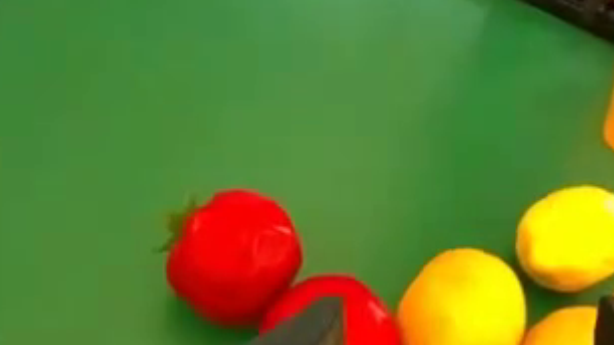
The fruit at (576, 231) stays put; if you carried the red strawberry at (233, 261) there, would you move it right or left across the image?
Right

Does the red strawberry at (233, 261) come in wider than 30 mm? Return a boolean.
True

